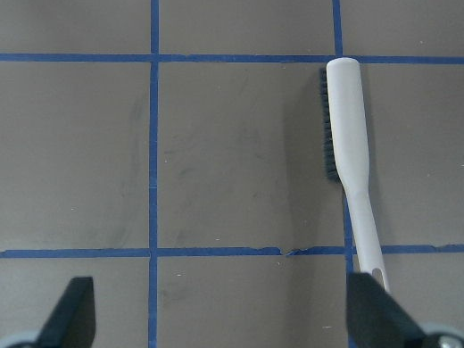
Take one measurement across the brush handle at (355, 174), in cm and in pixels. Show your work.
Real size ≈ 3.3 cm
Opposite edges: (339, 177), (369, 173)
Size in pixels = √((369 - 339)² + (177 - 173)²) = 30 px
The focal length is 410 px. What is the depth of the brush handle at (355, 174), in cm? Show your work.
Distance from the camera = focal length · real size / size in pixels = 410 · 3.3 / 30 = 45.1 cm
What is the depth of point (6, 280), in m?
0.486
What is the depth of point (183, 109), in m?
0.516
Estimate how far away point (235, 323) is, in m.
0.492
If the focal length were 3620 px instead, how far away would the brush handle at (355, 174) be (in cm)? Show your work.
Distance from the camera = focal length · real size / size in pixels = 3620 · 3.3 / 30 = 398.2 cm
